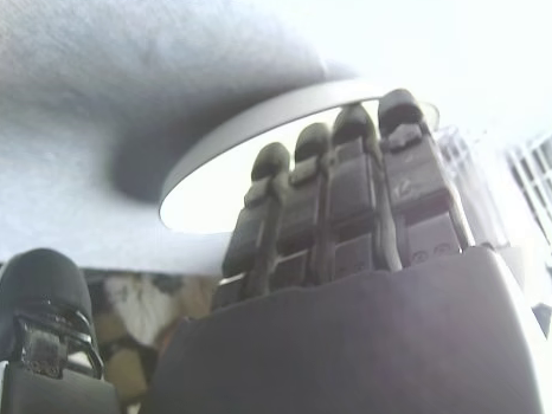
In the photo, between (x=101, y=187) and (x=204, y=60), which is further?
(x=101, y=187)

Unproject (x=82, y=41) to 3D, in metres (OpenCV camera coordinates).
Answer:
(-0.067, -0.057, 0.136)

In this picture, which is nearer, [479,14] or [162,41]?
[162,41]

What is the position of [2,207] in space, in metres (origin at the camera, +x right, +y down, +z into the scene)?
(-0.161, 0.000, 0.227)

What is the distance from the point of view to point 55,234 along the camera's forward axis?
294mm

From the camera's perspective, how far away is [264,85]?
0.661 feet

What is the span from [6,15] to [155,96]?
6.8cm

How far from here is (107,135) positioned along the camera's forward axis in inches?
7.66

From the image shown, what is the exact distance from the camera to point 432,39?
0.218 metres

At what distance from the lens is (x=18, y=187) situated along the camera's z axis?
21.2 cm

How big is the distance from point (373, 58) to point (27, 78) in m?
0.163

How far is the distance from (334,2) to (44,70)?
114 mm

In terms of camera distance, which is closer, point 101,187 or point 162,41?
point 162,41

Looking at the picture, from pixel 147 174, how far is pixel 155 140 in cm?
4.3

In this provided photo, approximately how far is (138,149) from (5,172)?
0.214 feet

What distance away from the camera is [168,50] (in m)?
0.154

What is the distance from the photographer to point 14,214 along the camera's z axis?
241mm

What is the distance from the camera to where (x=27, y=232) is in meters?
0.274

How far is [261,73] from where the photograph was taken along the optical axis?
0.190m

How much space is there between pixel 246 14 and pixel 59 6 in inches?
2.53

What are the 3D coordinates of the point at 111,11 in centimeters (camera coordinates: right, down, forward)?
(-5.3, -6.3, 12.8)
